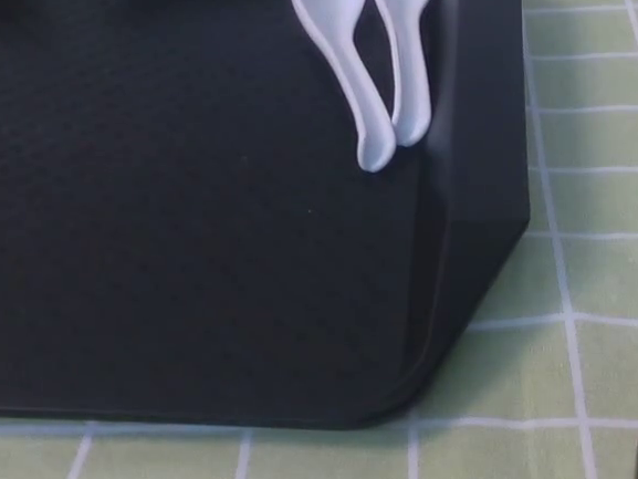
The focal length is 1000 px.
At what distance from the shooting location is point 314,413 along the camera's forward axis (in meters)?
0.293

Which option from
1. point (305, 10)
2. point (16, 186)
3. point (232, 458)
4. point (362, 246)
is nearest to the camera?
point (232, 458)

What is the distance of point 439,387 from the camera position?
0.307 meters

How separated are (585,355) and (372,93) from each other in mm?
152

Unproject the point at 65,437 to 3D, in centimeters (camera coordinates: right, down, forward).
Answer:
(-7.7, 6.1, 30.7)

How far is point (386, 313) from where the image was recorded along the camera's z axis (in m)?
0.330

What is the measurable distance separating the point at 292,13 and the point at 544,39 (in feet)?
0.392

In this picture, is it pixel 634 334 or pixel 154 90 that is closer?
pixel 634 334

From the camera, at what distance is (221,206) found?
38.0 centimetres

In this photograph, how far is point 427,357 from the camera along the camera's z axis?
0.977 ft

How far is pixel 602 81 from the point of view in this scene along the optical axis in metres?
0.424

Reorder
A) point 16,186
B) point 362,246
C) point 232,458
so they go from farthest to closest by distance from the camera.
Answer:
1. point 16,186
2. point 362,246
3. point 232,458

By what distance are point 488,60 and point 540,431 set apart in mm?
154

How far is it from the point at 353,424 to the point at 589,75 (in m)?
0.212

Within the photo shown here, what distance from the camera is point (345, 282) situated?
1.125 feet

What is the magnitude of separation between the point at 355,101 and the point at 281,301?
10.6 centimetres

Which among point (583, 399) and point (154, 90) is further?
point (154, 90)

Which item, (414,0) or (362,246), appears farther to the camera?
(414,0)

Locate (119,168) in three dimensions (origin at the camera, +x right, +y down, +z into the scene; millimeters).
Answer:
(-80, -28, 405)

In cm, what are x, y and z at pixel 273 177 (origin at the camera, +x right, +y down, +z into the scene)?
(-1.8, -2.4, 39.0)

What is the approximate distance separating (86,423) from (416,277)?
11.7cm

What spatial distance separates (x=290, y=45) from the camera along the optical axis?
1.519ft

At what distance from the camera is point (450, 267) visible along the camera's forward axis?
1.003 ft
